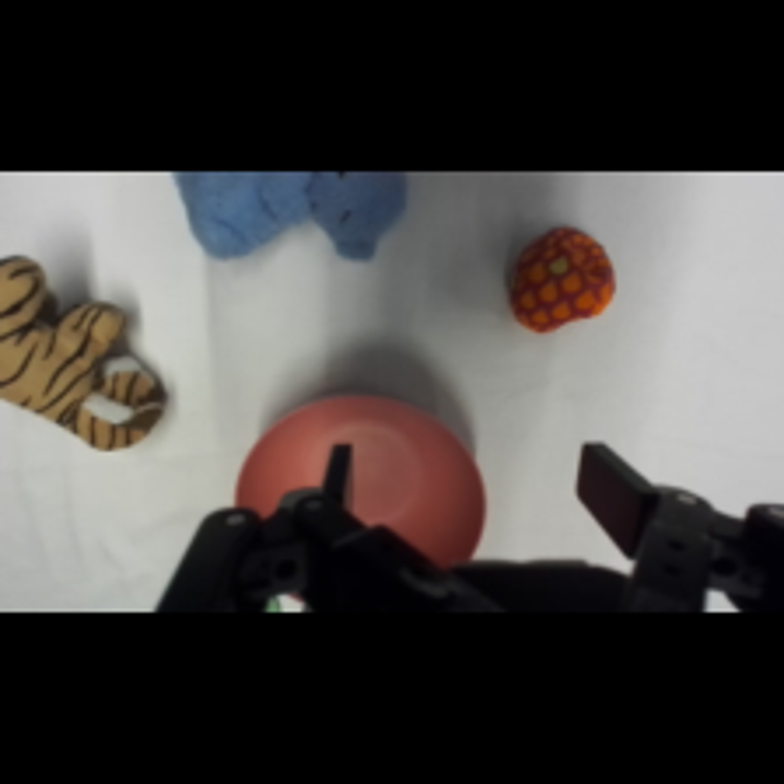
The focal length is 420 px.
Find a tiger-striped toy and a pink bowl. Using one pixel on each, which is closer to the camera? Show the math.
Tiger-striped toy: pixel (61, 372), depth ≈ 26.8 cm
Pink bowl: pixel (411, 477), depth ≈ 34.3 cm
Depths: 26.8 < 34.3
Closer to the camera: tiger-striped toy
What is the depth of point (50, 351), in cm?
26.3
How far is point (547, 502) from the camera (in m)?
0.360
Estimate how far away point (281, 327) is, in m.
0.316
